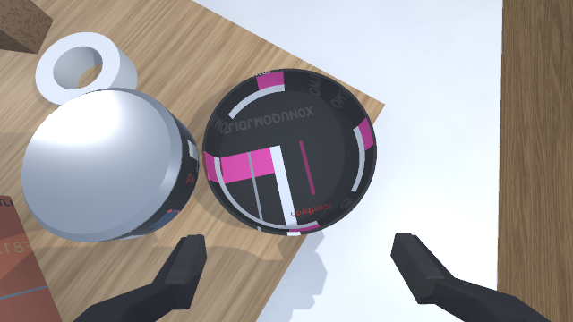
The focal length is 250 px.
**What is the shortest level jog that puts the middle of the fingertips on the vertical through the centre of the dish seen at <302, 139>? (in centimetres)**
5 cm

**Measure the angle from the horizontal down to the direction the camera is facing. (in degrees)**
76°

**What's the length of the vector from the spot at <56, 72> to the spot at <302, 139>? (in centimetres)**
17 cm

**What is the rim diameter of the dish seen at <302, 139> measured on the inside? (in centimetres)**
9 cm

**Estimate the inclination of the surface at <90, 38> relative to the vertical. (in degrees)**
90°

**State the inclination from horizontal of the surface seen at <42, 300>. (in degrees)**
90°

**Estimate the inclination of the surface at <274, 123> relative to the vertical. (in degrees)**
90°

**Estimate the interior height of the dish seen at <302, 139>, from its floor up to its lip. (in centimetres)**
2 cm

